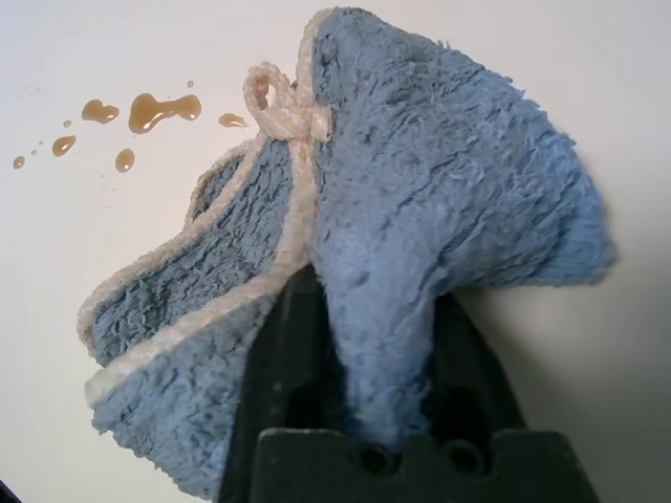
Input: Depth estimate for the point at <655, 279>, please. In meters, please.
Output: I'd estimate 0.104 m.
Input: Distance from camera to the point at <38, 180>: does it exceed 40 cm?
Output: No.
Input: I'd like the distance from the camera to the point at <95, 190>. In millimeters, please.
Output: Somewhere near 179 mm.
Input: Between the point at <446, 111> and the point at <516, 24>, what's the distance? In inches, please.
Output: My estimate is 2.3 in.
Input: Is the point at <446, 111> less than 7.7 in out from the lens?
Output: Yes.
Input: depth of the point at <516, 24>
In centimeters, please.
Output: It's about 13.0 cm away.
